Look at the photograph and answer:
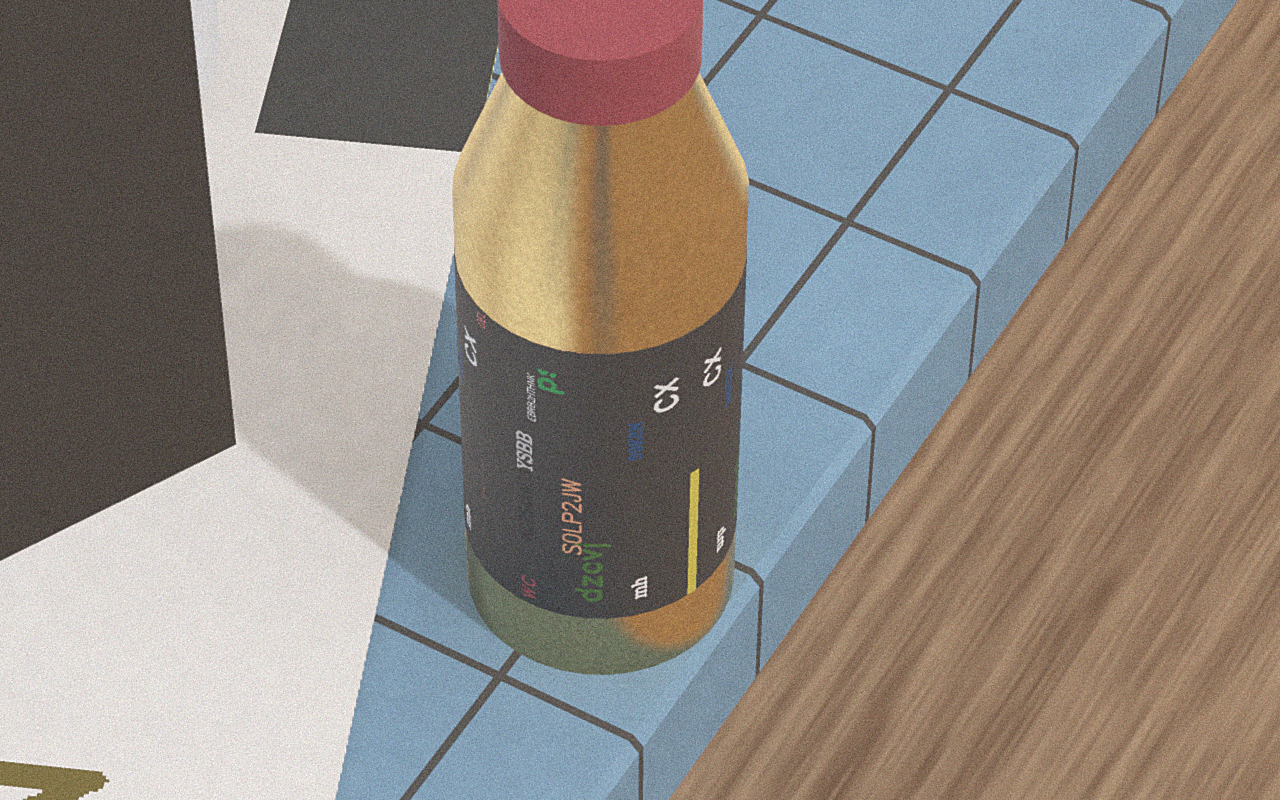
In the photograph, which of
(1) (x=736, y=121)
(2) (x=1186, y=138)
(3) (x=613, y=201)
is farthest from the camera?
(2) (x=1186, y=138)

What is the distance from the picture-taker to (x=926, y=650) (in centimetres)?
161.9

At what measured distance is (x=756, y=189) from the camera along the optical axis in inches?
29.21

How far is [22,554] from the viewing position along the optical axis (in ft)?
2.235

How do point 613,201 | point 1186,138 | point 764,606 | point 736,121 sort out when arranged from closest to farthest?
point 613,201, point 764,606, point 736,121, point 1186,138

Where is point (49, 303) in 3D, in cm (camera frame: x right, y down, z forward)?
(-7.3, -1.2, 49.5)

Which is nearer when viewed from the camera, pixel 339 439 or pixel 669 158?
pixel 669 158

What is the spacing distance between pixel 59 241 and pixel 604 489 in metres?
0.160

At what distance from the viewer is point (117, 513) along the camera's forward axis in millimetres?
688

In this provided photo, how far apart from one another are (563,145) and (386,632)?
118mm

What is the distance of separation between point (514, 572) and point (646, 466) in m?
0.037

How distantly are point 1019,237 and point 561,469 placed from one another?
14.5cm

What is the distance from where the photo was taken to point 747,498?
0.692 m

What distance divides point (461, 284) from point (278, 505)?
8.7 centimetres

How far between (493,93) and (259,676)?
0.119 meters

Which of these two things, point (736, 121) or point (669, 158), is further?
point (736, 121)

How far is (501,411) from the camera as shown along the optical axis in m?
0.626

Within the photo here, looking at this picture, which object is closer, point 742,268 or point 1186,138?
point 742,268

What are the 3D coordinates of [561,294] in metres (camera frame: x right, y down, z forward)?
(-0.012, -0.016, 0.599)

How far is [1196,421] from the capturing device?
1.702 meters

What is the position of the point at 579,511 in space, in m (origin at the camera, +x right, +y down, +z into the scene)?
(-0.010, 0.018, 0.635)

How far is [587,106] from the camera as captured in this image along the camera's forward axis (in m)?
0.579

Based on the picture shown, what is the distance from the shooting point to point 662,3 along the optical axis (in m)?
0.580
